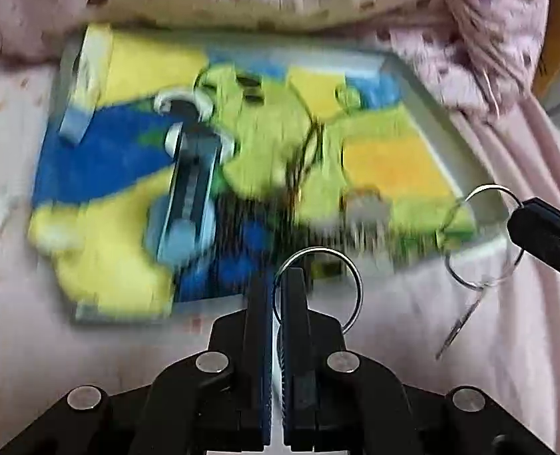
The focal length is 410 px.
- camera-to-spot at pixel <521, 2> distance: 14.3 inches
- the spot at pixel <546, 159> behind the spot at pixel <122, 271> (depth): 8.9 inches
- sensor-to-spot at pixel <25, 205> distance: 8.8 inches
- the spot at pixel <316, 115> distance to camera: 14.2 inches
